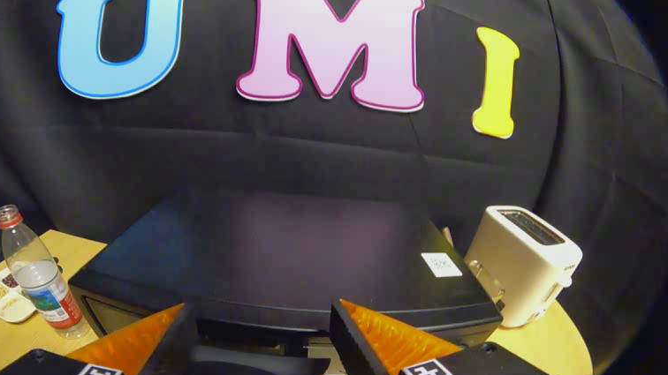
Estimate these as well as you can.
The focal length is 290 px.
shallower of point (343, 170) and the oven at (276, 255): The oven at (276, 255)
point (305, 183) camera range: 54.4 centimeters
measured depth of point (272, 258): 22.6 centimeters
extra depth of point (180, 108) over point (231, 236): 19.2 centimeters
